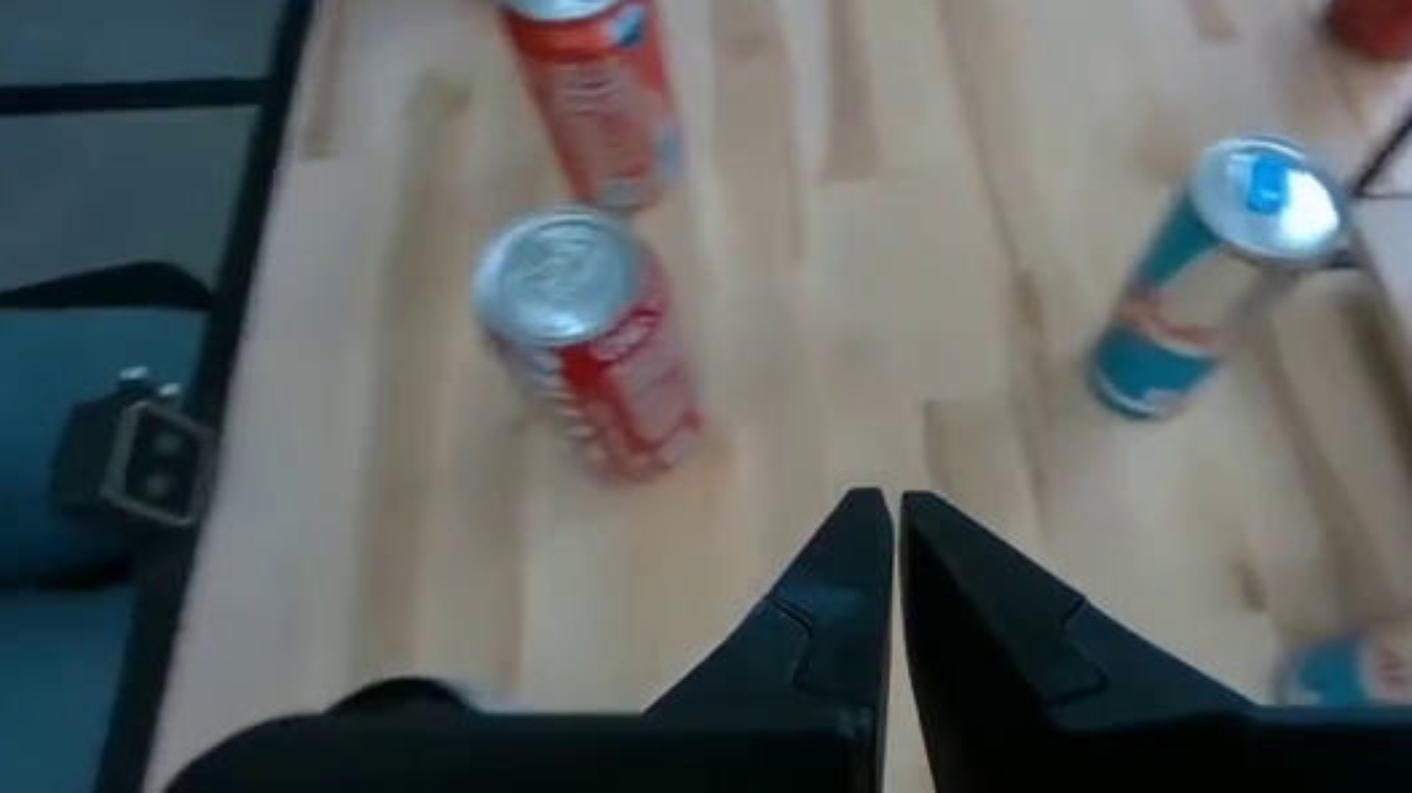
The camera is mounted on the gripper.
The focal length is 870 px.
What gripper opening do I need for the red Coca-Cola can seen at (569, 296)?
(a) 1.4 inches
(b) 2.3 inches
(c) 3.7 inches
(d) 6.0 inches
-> (b)
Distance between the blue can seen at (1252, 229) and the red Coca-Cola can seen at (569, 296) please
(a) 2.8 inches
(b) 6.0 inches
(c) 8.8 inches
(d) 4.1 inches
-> (c)
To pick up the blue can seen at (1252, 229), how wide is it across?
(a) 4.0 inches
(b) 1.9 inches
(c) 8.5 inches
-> (b)
